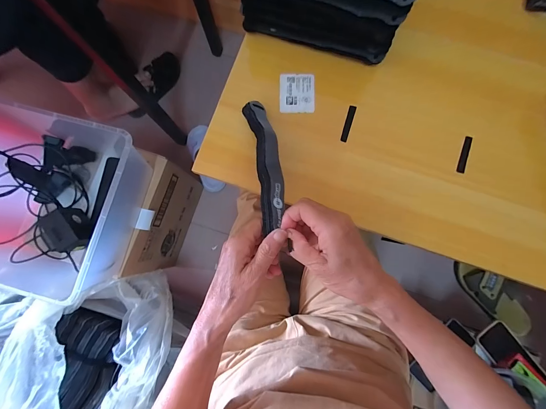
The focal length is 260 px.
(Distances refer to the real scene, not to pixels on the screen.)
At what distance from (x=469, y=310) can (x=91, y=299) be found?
1.015 metres

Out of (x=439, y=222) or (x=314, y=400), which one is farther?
(x=439, y=222)

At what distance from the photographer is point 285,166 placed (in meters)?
0.354

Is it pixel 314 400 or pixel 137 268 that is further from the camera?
pixel 137 268

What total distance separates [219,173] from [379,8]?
267 mm

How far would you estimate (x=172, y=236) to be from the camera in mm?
758

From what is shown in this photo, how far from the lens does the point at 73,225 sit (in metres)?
0.504

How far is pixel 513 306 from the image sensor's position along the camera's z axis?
30.26 inches

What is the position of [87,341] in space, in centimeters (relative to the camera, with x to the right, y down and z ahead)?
(-40.3, 29.8, 57.3)

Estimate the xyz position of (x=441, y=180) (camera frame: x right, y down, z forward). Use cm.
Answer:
(22.4, -3.2, 35.0)

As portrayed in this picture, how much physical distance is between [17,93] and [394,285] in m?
1.458

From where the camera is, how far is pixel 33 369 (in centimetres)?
50.4

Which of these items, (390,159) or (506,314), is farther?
(506,314)

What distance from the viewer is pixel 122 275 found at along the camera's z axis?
0.569 metres

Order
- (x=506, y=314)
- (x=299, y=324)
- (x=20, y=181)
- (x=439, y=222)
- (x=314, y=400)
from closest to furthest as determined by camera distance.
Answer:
1. (x=314, y=400)
2. (x=439, y=222)
3. (x=299, y=324)
4. (x=20, y=181)
5. (x=506, y=314)

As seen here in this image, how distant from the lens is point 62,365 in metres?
0.549

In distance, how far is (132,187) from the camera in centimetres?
51.8

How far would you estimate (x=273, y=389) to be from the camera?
1.004 feet

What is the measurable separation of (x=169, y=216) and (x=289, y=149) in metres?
0.463

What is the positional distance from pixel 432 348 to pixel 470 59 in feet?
1.327

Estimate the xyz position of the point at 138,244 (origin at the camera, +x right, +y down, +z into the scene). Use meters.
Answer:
(-0.301, 0.089, 0.587)

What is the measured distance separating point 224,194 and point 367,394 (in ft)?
2.243

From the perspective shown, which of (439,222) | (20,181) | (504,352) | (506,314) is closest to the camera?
(439,222)
